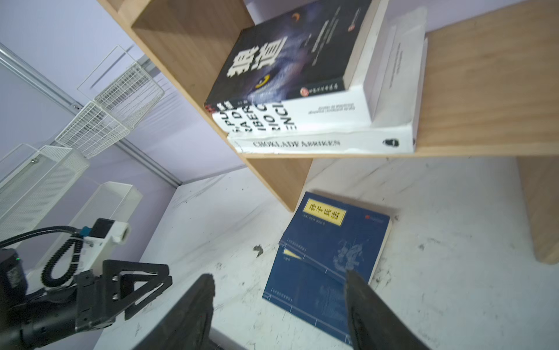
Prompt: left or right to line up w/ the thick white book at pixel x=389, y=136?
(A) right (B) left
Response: A

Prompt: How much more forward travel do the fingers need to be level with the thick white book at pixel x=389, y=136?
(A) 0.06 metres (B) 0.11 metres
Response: B

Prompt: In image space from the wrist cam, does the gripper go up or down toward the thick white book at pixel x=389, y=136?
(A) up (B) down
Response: A

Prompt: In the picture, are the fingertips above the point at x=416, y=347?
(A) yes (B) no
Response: A

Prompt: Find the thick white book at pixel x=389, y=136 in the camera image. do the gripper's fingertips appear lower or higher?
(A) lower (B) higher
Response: A

